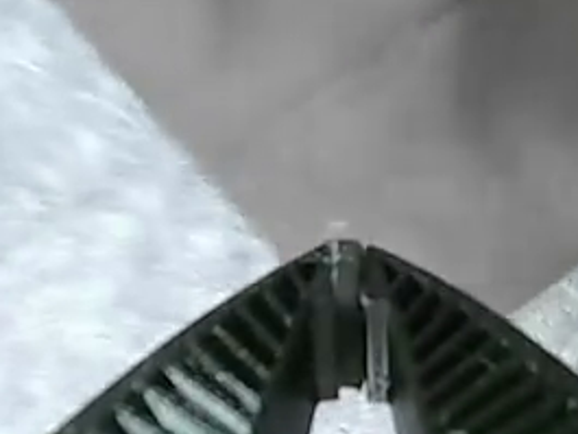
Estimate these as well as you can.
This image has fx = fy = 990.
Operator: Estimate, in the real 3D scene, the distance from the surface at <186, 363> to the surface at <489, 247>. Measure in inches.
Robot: 3.2 inches
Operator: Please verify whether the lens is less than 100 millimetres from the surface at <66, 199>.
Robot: no
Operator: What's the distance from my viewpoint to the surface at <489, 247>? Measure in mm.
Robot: 174 millimetres
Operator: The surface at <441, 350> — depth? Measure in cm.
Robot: 10.8 centimetres
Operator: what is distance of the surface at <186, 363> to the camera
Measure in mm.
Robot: 108 millimetres
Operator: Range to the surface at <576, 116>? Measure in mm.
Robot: 161 millimetres
